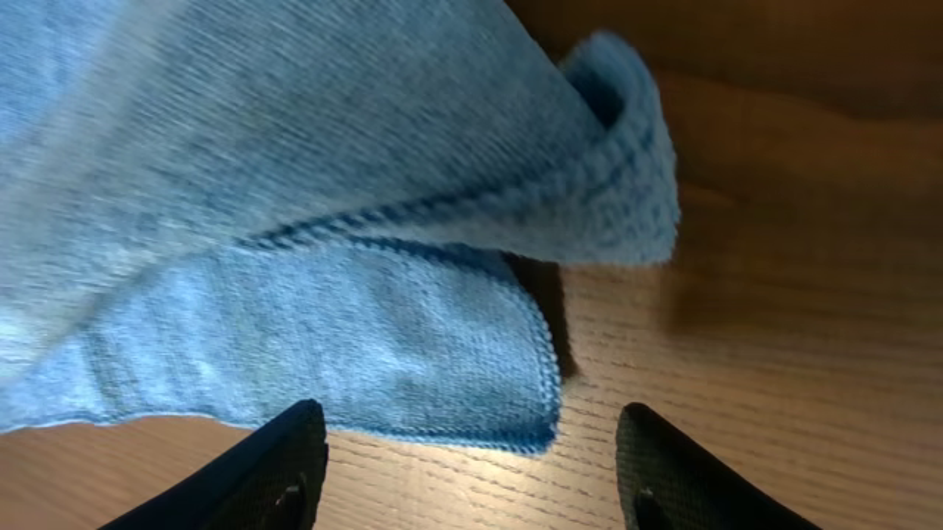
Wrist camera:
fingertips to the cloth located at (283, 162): 6 centimeters
